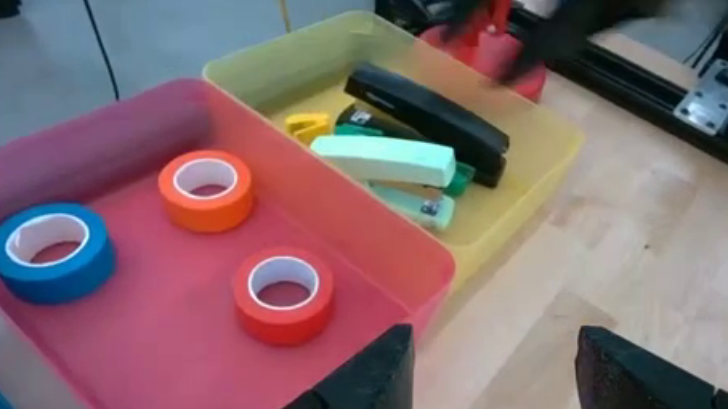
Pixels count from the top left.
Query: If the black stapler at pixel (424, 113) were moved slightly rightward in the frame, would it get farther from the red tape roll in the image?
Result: Yes.
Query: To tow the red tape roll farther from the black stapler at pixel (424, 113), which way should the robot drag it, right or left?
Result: Left.
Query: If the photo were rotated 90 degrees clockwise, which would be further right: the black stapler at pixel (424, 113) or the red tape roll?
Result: The black stapler.
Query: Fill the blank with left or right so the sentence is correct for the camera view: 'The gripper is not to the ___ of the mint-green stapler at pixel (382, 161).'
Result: Left.
